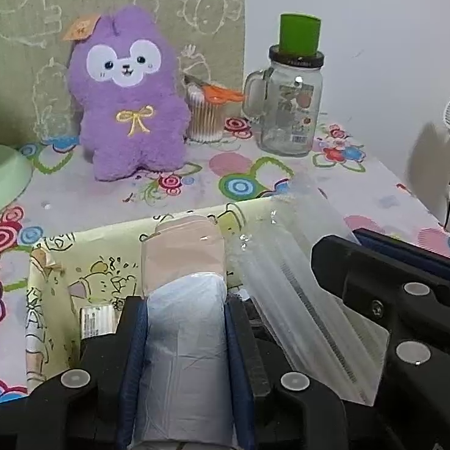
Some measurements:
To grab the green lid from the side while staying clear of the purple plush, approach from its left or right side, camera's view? right
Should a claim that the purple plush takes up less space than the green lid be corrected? yes
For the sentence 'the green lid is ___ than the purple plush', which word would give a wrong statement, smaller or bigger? bigger
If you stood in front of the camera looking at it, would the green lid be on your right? no
